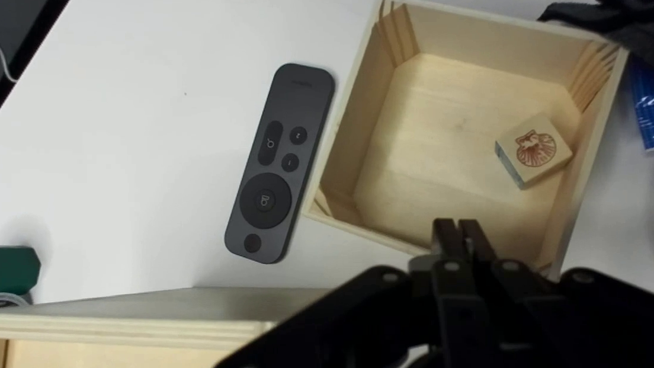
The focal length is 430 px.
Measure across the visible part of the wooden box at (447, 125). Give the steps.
Real size ≈ 12.9 cm
Edge pixels: (344, 93), (589, 171)
Size in pixels = √((589 - 344)² + (171 - 93)²) = 257 px
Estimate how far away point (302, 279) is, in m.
0.29
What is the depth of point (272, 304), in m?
0.19
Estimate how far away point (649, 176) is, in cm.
25.0
